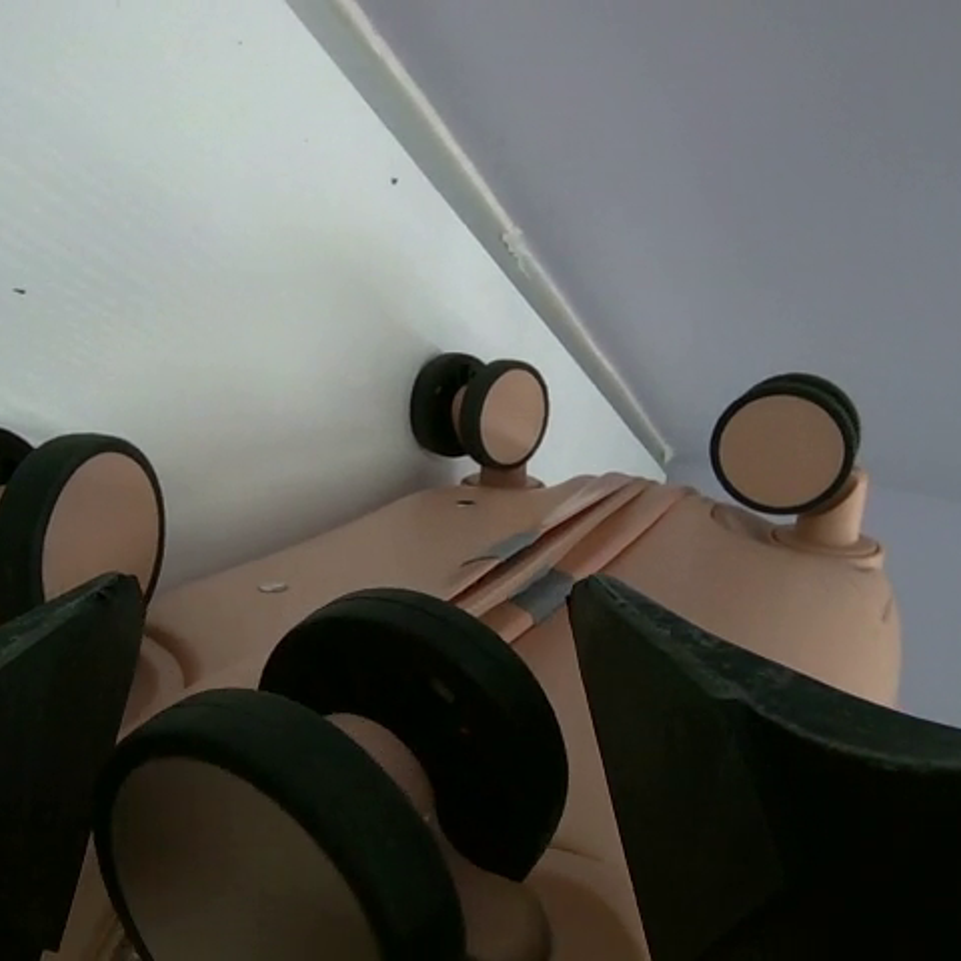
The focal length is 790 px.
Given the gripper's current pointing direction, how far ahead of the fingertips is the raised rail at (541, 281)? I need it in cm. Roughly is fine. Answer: 36 centimetres
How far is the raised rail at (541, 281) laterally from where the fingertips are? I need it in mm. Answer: right: 113 millimetres
